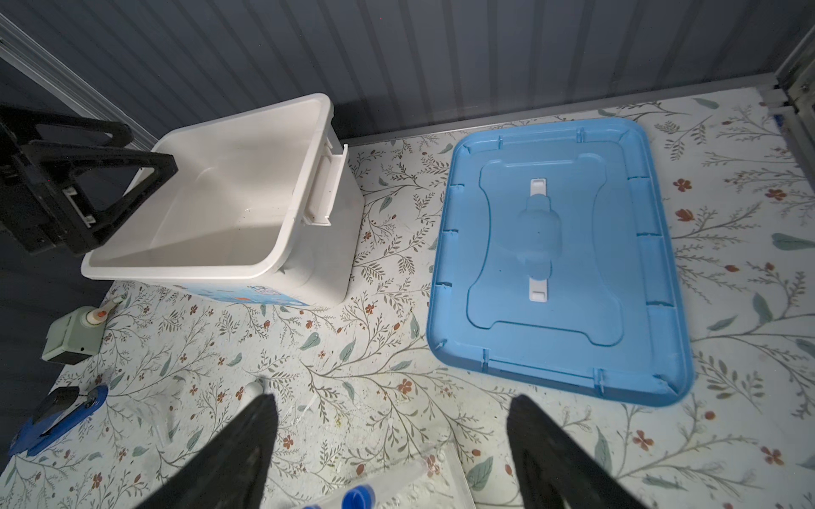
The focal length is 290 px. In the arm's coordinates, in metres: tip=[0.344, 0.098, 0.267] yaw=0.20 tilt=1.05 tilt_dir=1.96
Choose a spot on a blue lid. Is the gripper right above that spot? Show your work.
Blue lid: at (556, 299)
Spot straight below the gripper: (465, 426)
Offset right in the image ≈ 0.118 m
Offset up in the image ≈ 0.113 m
Image right, in the arm's axes = (cos(yaw), sin(yaw)) = (cos(0.20), sin(0.20)) = (0.980, 0.199)
Image up, in the arm's axes = (-sin(yaw), cos(yaw)) = (-0.199, 0.980)
Move = offset right × image right + offset up × image up = 0.118 × (0.980, 0.199) + 0.113 × (-0.199, 0.980) = (0.093, 0.134) m
New position = tip + move = (0.344, 0.098) + (0.093, 0.134) = (0.437, 0.232) m
Distance to move = √(0.093² + 0.134²) = 0.163 m
Lined up (within 0.02 m)? 0.163 ≥ 0.02, so no
